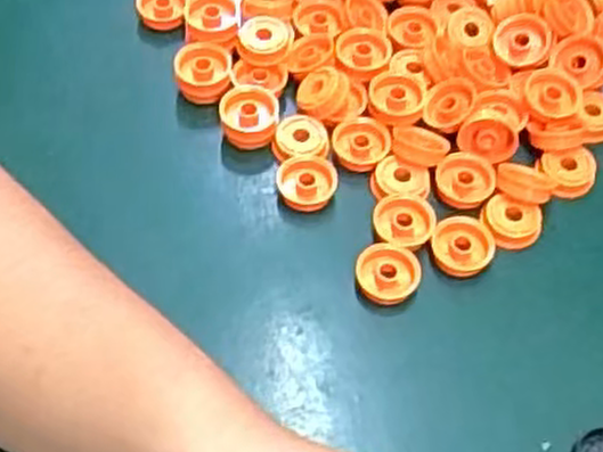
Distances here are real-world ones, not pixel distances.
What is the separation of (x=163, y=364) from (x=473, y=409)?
14.1cm

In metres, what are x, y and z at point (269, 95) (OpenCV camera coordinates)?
(-0.014, -0.059, 0.406)

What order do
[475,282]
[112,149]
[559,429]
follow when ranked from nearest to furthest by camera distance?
1. [559,429]
2. [475,282]
3. [112,149]

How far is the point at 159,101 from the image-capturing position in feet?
1.411

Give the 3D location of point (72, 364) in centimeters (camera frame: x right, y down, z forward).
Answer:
(-6.9, 4.2, 26.7)

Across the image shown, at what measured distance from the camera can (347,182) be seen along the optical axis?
1.315 feet

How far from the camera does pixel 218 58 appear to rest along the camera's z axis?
0.416m

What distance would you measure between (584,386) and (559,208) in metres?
0.083

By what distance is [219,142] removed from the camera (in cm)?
41.9

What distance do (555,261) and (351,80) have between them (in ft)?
0.399

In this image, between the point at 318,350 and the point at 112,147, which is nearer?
the point at 318,350

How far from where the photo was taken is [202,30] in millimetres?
419

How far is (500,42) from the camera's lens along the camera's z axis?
430mm

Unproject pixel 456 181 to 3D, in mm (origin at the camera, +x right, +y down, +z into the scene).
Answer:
(67, -19, 396)

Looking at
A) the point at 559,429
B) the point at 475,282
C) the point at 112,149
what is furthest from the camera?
the point at 112,149

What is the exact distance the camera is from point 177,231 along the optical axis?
39.2 cm

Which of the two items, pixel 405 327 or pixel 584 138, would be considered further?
pixel 584 138

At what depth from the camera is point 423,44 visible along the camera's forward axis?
0.434 m

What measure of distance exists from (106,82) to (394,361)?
0.636 feet

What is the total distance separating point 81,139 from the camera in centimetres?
41.9

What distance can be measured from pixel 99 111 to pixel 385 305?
166 millimetres

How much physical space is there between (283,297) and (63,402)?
12.9 centimetres

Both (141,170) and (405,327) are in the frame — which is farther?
(141,170)
